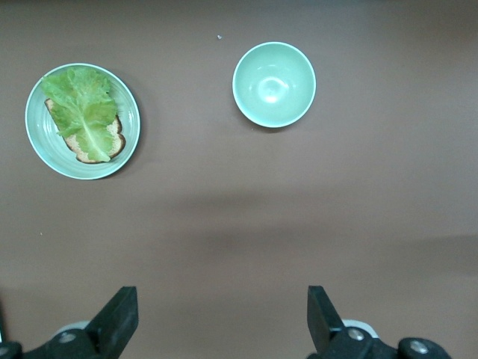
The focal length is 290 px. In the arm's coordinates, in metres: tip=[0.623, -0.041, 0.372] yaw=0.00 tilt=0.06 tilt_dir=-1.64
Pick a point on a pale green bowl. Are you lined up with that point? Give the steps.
Pale green bowl: pixel (274, 76)
Where the gripper would land: (236, 186)
Offset right in the picture ≈ 0.070 m
Offset up in the picture ≈ 0.193 m
Picture right, in the arm's axes = (cos(yaw), sin(yaw)) = (cos(0.00), sin(0.00)) = (1.000, 0.000)
Picture up, in the arm's axes = (-sin(yaw), cos(yaw)) = (0.000, 1.000)
Move = offset right × picture right + offset up × picture up = 0.070 × (1.000, 0.000) + 0.193 × (0.000, 1.000) = (0.070, 0.193) m
Goal = tip + move = (0.623, -0.041) + (0.070, 0.193) = (0.693, 0.152) m
Length of the move = √(0.070² + 0.193²) = 0.205 m
Lined up (within 0.02 m)? 0.205 ≥ 0.02, so no
